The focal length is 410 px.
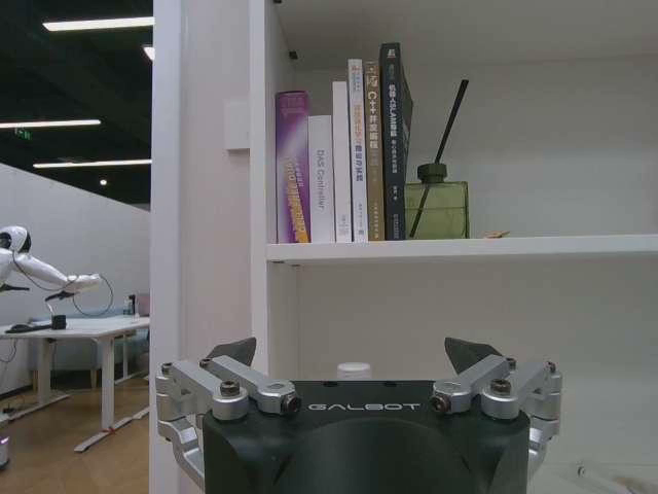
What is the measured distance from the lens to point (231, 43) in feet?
2.42

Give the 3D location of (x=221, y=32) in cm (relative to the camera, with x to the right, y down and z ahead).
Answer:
(-19.7, -40.6, 74.0)

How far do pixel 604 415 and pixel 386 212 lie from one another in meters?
0.51

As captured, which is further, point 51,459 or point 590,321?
point 51,459

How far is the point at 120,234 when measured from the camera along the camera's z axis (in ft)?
16.55

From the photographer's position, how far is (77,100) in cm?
550.4

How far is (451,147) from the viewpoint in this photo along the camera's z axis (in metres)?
0.69

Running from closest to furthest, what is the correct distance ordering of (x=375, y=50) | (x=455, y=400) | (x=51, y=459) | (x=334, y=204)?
(x=455, y=400) < (x=334, y=204) < (x=375, y=50) < (x=51, y=459)

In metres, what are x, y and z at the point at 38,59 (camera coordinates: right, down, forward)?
(-3.085, -2.070, 4.285)

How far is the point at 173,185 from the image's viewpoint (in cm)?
72.0

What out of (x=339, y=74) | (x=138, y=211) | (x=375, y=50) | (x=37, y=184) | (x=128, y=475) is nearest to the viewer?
(x=375, y=50)

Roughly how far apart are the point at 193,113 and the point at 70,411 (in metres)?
3.48

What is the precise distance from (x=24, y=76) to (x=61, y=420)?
432.1 centimetres

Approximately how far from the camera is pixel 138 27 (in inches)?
171.06

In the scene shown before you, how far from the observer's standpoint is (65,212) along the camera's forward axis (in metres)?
4.30

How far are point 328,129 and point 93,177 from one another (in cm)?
683.6

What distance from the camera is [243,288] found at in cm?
71.5

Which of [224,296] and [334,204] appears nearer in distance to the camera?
[334,204]

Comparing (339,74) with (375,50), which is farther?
(339,74)

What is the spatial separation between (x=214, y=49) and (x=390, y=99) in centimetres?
41.1

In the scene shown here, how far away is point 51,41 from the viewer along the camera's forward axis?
415.4 cm

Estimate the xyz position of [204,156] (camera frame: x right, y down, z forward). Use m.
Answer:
(-0.225, -0.175, 0.733)

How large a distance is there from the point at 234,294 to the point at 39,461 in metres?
2.56
